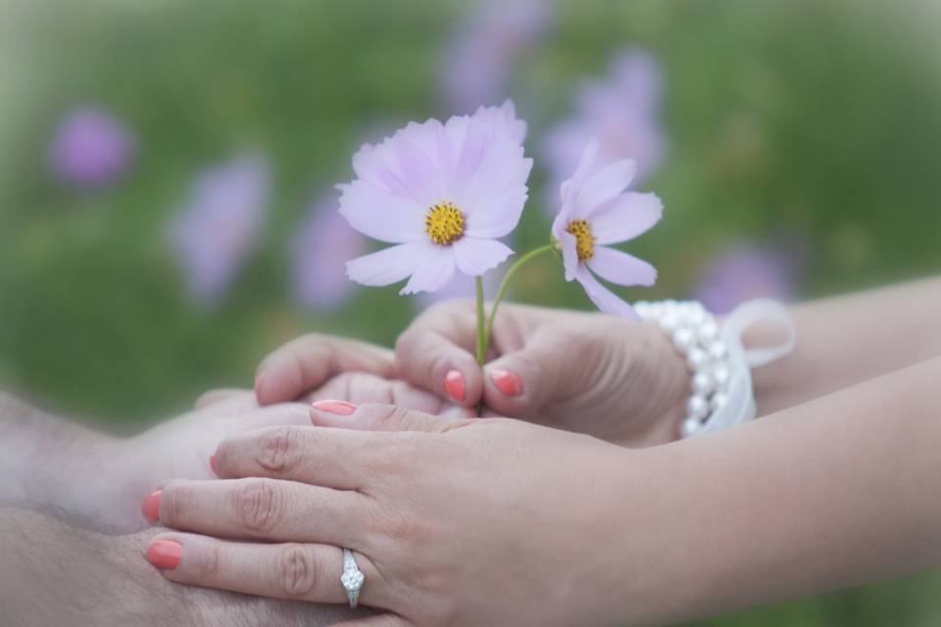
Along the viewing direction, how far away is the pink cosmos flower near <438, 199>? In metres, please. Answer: 0.549
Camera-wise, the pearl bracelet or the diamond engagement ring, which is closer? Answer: diamond engagement ring
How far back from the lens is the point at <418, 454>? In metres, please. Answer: 0.558
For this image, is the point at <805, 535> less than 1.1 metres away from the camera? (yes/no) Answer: Yes.
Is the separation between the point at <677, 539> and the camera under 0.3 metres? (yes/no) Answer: No.
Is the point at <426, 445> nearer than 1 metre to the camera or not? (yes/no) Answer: Yes.
